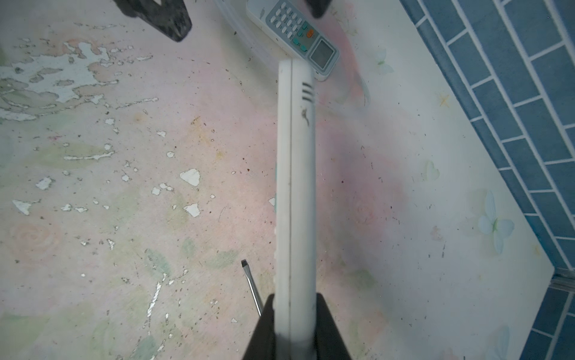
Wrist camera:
<question>In three-dimensional space, how far apart are point (345, 40) and point (403, 287)?
(A) 179mm (B) 85mm (C) 787mm (D) 375mm</question>
<answer>D</answer>
<question>How far is point (444, 246) away from point (240, 306)?
(A) 188mm (B) 350mm</question>
<answer>B</answer>
<question>Point (240, 306) vs point (403, 287): is the first one farther from the camera?
(A) No (B) Yes</question>
<answer>A</answer>
<question>Compared with point (444, 246), is point (63, 159) farther from the camera?
(A) No (B) Yes</question>
<answer>A</answer>
